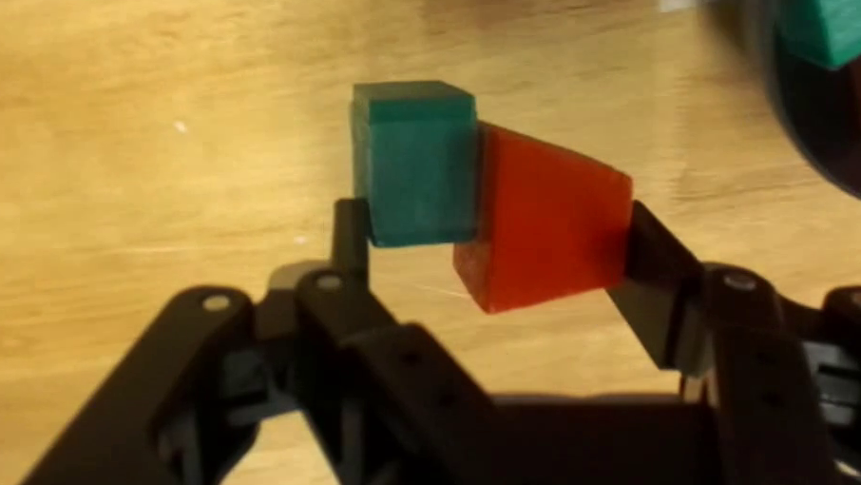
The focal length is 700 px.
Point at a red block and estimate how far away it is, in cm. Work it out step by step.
Location: (545, 254)
Edges: (529, 304), (563, 148)
Size in pixels = sqrt((563 - 529)^2 + (304 - 148)^2) = 160 px
True size: about 3.6 cm
Distance = focal length * true size / size in pixels = 700 * 3.6 / 160 = 15.8 cm
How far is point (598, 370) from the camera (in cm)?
37.2
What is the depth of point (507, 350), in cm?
36.7
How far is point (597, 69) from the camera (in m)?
0.289
